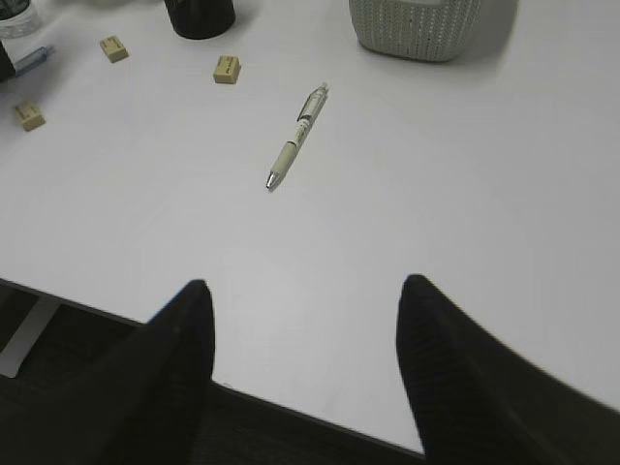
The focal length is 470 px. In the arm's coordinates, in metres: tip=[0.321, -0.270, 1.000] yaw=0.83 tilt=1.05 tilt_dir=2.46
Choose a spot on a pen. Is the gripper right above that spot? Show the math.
Pen: pixel (315, 102)
Where the gripper would land: (339, 454)
Offset right in the picture ~ -0.008 m
Offset up in the picture ~ 0.315 m
Picture right, in the arm's axes = (cos(yaw), sin(yaw)) = (cos(0.83), sin(0.83)) = (0.675, 0.738)
Picture up, in the arm's axes = (-sin(yaw), cos(yaw)) = (-0.738, 0.675)
Move = offset right * picture right + offset up * picture up = -0.008 * (0.675, 0.738) + 0.315 * (-0.738, 0.675) = (-0.238, 0.207) m
New position = tip + move = (0.321, -0.270) + (-0.238, 0.207) = (0.083, -0.063) m
Length of the move = sqrt((-0.238)**2 + 0.207**2) = 0.315 m
Lined up (within 0.02 m)? 0.315 >= 0.02, so no
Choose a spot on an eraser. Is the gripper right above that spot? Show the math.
Eraser: pixel (229, 67)
Where the gripper would land: (339, 454)
Offset right in the picture ~ -0.098 m
Offset up in the picture ~ 0.372 m
Picture right, in the arm's axes = (cos(yaw), sin(yaw)) = (cos(0.83), sin(0.83)) = (0.675, 0.738)
Picture up, in the arm's axes = (-sin(yaw), cos(yaw)) = (-0.738, 0.675)
Move = offset right * picture right + offset up * picture up = -0.098 * (0.675, 0.738) + 0.372 * (-0.738, 0.675) = (-0.341, 0.179) m
New position = tip + move = (0.321, -0.270) + (-0.341, 0.179) = (-0.020, -0.091) m
Length of the move = sqrt((-0.341)**2 + 0.179**2) = 0.385 m
Lined up (within 0.02 m)? 0.385 >= 0.02, so no
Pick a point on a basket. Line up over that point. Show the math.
Basket: pixel (418, 29)
Where the gripper would land: (339, 454)
Offset right in the picture ~ 0.099 m
Offset up in the picture ~ 0.368 m
Picture right, in the arm's axes = (cos(yaw), sin(yaw)) = (cos(0.83), sin(0.83)) = (0.675, 0.738)
Picture up, in the arm's axes = (-sin(yaw), cos(yaw)) = (-0.738, 0.675)
Move = offset right * picture right + offset up * picture up = 0.099 * (0.675, 0.738) + 0.368 * (-0.738, 0.675) = (-0.205, 0.321) m
New position = tip + move = (0.321, -0.270) + (-0.205, 0.321) = (0.116, 0.051) m
Length of the move = sqrt((-0.205)**2 + 0.321**2) = 0.381 m
Lined up to begin with (within 0.02 m)? 0.381 >= 0.02, so no
